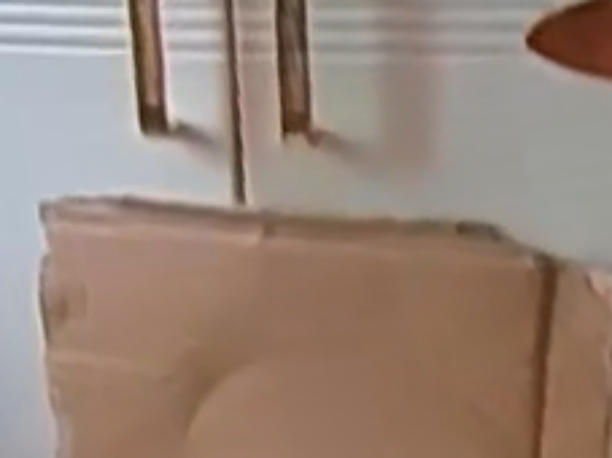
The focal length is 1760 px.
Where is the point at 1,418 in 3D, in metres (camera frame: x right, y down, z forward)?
(-0.209, 0.131, 1.195)

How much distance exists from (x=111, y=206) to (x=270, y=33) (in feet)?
0.400

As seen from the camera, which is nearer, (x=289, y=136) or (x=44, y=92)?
(x=289, y=136)

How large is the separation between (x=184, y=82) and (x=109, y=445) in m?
0.209

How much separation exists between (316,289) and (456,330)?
6.8cm

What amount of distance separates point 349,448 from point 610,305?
0.156m

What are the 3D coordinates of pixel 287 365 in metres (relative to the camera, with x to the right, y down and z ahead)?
(-0.009, 0.067, 0.869)

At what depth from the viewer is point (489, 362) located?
84.2 cm

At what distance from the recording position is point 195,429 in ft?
2.934

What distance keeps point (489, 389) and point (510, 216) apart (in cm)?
8.8

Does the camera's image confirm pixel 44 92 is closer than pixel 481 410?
No

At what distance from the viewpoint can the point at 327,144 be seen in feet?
2.659

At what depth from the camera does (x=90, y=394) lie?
0.899 meters

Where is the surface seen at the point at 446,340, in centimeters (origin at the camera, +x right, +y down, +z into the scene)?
(6.6, 5.3, 84.1)

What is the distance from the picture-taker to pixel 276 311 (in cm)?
84.9

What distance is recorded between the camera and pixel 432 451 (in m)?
0.874

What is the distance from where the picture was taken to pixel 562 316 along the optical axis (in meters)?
0.823

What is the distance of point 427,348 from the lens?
84.6 cm

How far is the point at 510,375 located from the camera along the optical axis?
84.2 cm
